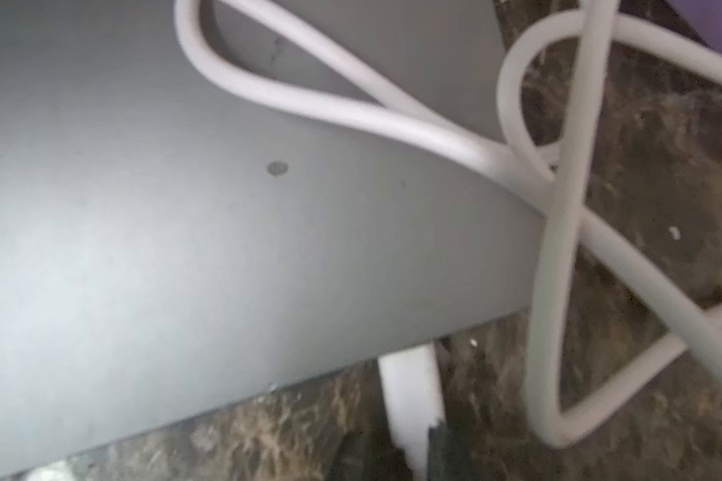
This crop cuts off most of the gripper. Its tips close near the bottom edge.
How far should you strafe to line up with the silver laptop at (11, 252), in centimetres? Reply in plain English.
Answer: Centering the tool tip on the silver laptop at (11, 252) calls for a sideways translation of 6.8 centimetres to the left.
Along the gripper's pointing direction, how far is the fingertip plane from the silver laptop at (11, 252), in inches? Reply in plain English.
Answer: Counting only the direction the gripper points, the silver laptop at (11, 252) is ahead of the jaw tips by 0.4 inches.
